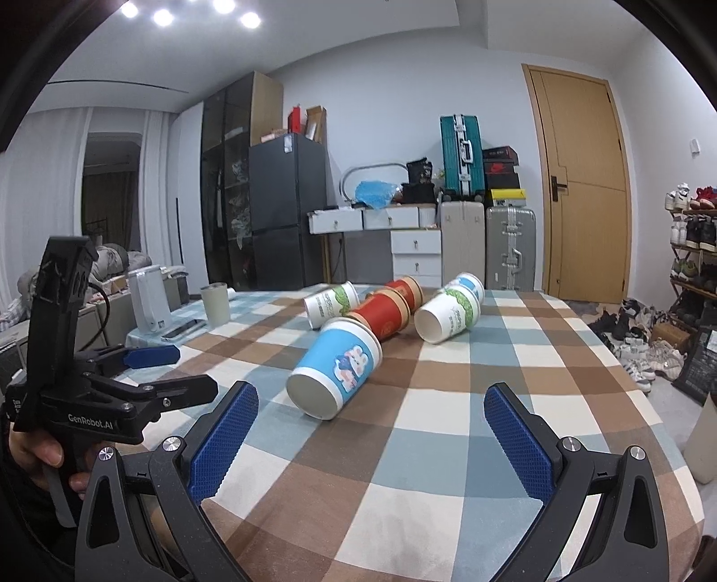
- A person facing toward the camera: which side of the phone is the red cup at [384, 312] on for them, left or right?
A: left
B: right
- A
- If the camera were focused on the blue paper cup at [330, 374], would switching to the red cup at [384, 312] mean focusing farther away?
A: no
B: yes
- B
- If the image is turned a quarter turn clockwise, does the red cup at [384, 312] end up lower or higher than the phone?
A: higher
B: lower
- B
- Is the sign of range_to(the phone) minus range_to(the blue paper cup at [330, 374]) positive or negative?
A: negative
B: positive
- B
